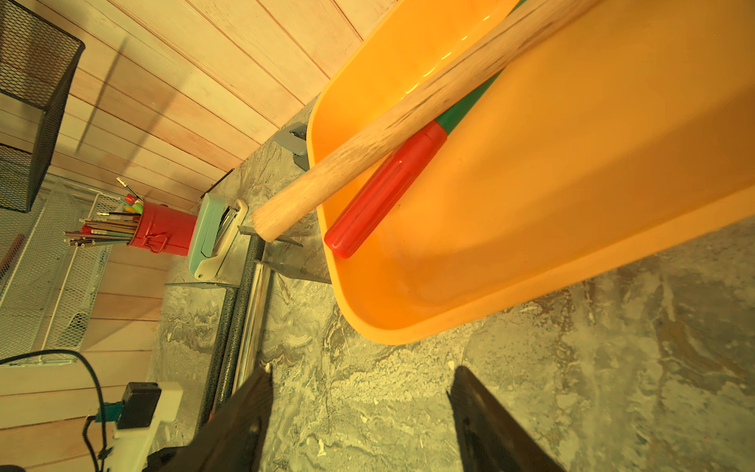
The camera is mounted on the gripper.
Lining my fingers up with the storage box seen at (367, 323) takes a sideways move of 0.3 cm right.
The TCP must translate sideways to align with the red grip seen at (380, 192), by 1.1 cm right.
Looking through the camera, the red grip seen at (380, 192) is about 18.7 cm away.
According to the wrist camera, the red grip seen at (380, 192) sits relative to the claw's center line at 2.8 cm up.
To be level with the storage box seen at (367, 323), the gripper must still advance 6.6 cm.
